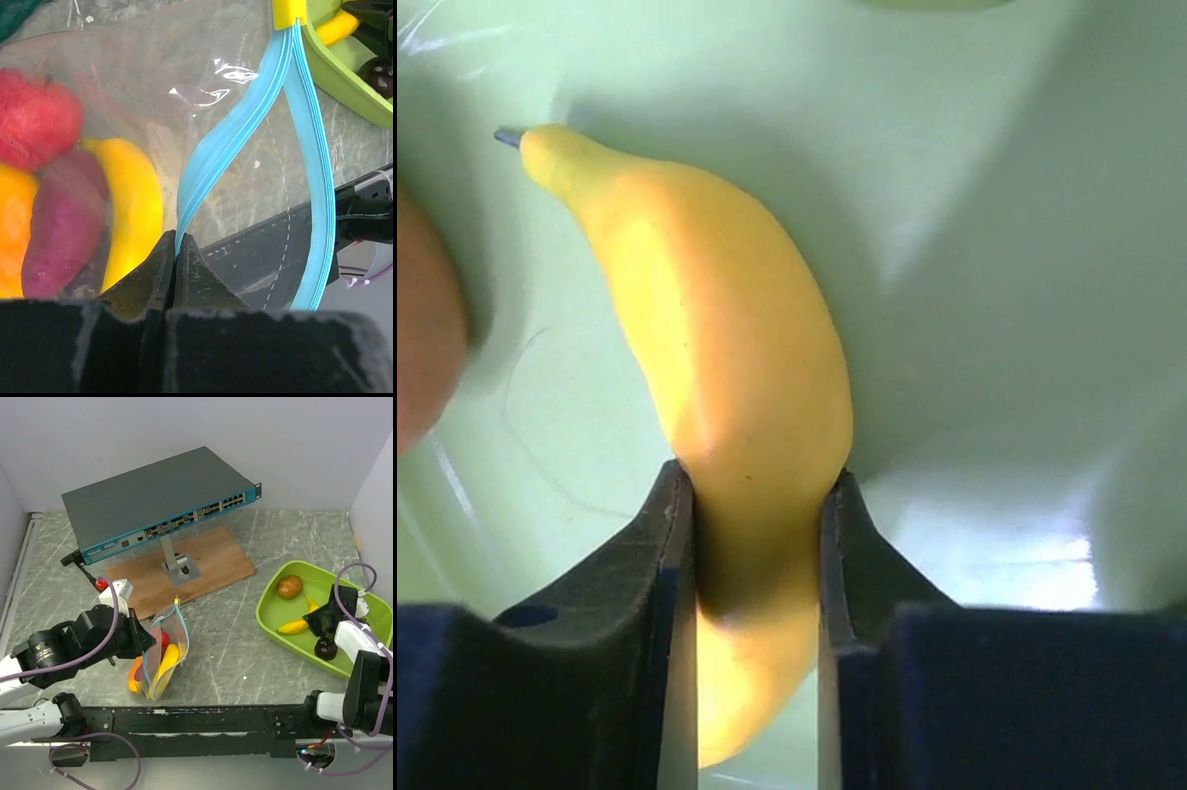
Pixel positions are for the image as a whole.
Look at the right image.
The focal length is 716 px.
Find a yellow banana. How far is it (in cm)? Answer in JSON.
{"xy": [730, 329], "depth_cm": 11.8}
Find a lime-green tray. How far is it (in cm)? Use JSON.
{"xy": [1158, 247], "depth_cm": 11.5}
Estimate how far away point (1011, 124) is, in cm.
11.8
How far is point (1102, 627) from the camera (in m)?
0.033
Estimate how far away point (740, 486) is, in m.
0.121
